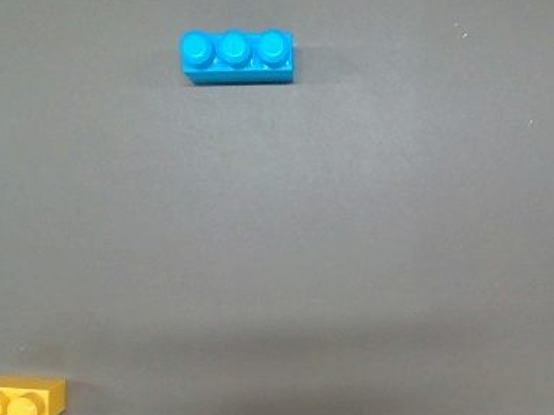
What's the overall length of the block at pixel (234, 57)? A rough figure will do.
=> The length of the block at pixel (234, 57) is about 9 cm.
